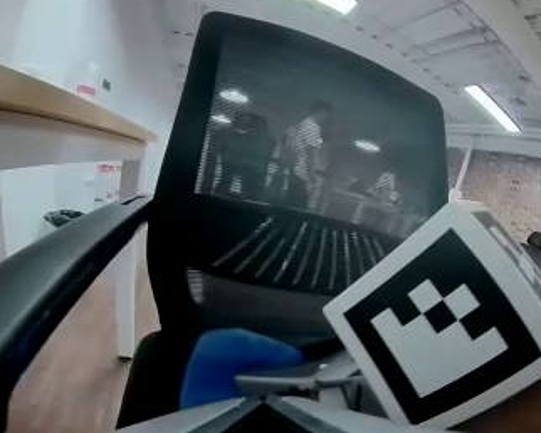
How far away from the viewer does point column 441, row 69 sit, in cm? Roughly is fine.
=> 341 cm
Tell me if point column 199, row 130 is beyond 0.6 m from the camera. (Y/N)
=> N
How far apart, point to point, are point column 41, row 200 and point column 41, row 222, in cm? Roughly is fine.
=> 13 cm
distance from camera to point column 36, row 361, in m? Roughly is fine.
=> 0.57 m
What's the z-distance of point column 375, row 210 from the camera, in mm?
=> 403 mm
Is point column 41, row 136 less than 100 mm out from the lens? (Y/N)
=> N
